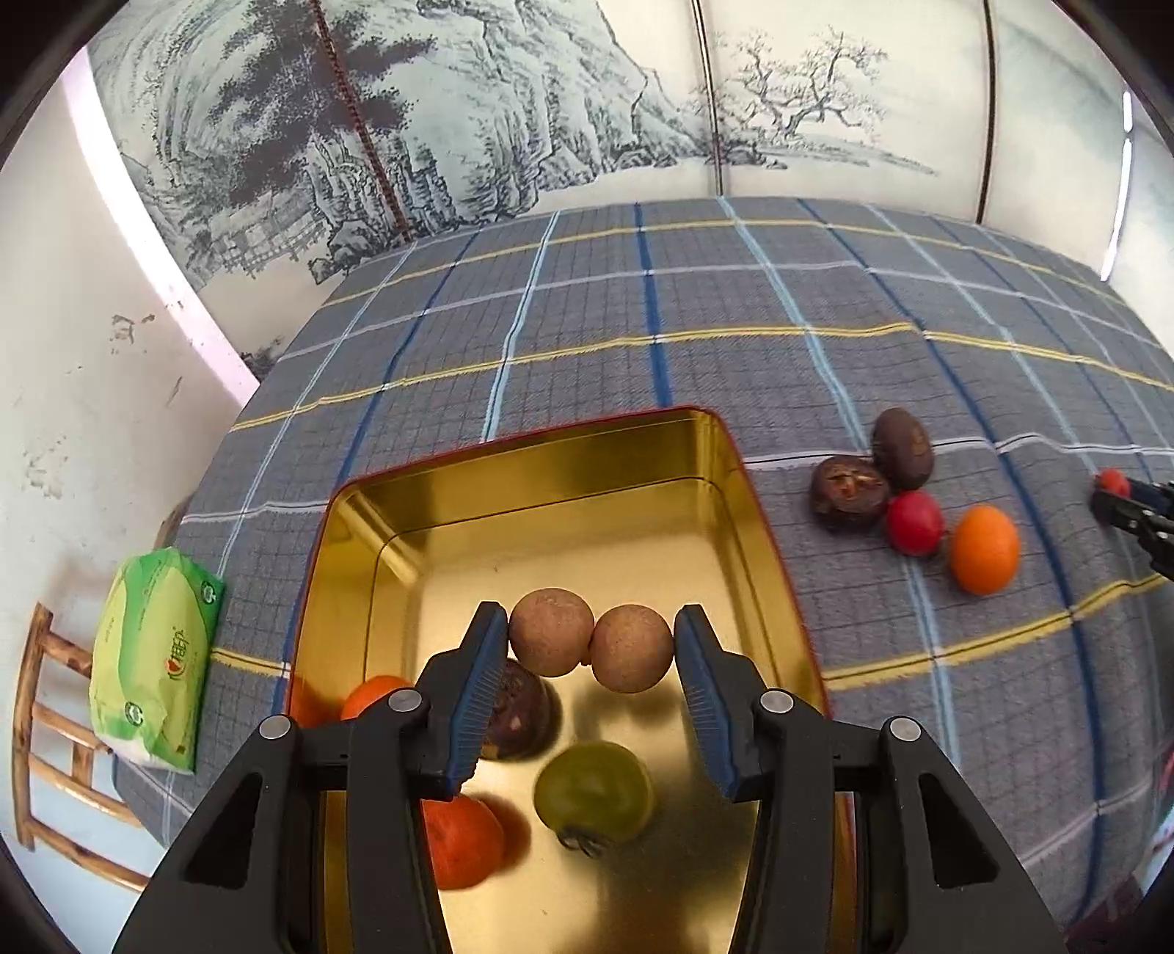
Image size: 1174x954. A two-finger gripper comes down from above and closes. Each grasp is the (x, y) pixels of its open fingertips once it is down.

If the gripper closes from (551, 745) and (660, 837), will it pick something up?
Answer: Yes

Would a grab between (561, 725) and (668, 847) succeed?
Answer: Yes

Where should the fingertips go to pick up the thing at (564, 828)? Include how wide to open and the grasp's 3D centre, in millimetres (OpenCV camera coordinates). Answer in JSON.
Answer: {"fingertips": [[583, 717], [621, 873]], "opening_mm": 61, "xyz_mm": [4, 103, 131]}

